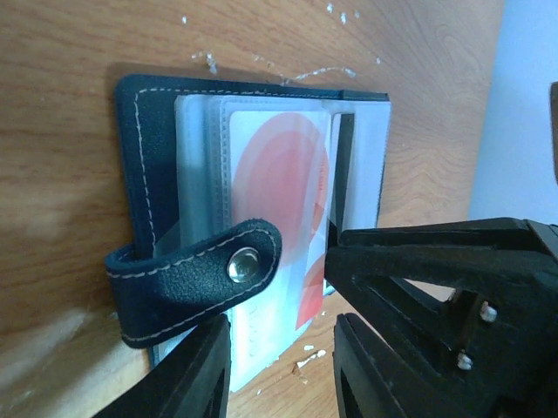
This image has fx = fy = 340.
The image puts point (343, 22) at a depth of 154 mm.
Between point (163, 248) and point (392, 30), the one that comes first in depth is point (163, 248).
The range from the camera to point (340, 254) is 145 mm.
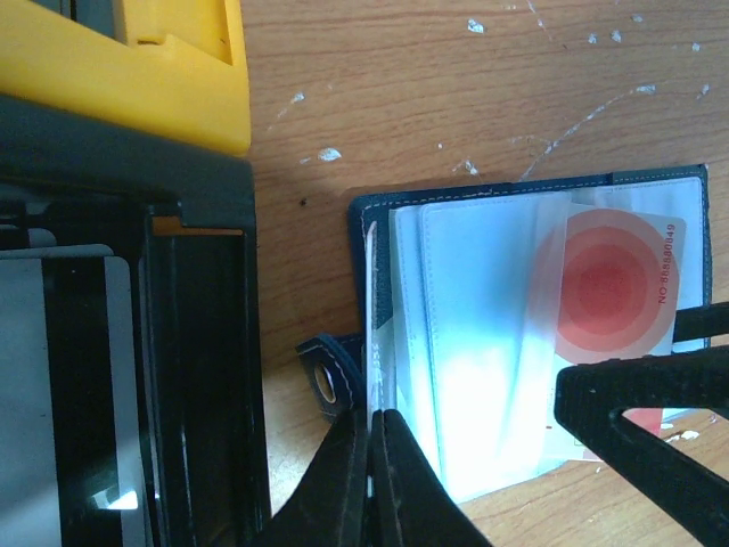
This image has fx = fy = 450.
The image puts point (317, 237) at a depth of 133 mm.
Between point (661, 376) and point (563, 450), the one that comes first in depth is point (661, 376).
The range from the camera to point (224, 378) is 90 mm.
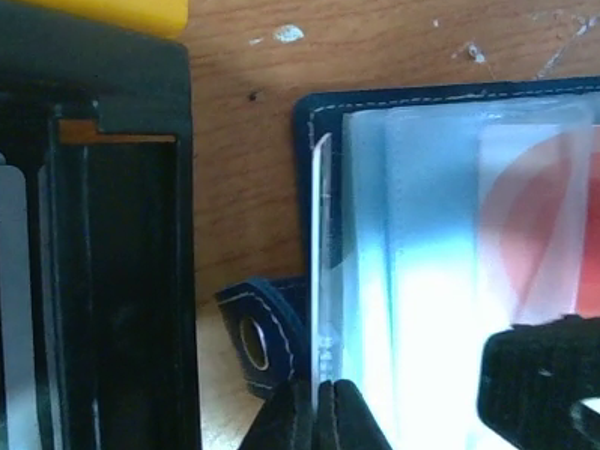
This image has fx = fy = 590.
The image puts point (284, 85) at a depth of 131 mm.
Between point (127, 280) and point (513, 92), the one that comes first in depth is point (127, 280).
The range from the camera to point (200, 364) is 134 mm.
